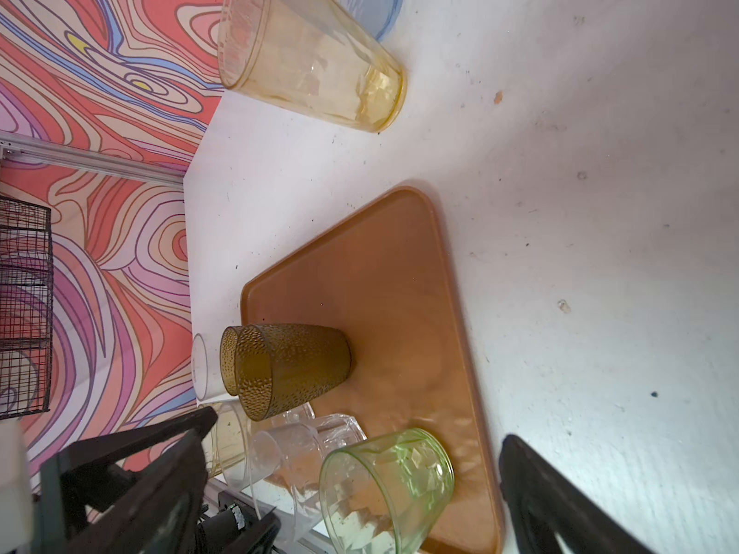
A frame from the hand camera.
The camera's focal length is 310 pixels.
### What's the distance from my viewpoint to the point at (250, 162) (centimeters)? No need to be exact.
approximately 51 cm

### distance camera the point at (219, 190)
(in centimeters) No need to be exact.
approximately 62 cm

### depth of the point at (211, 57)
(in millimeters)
approximately 581 mm

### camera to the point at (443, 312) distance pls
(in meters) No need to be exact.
approximately 0.24 m

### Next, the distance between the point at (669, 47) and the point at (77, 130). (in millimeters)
approximately 980 mm

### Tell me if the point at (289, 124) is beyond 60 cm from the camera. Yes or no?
no

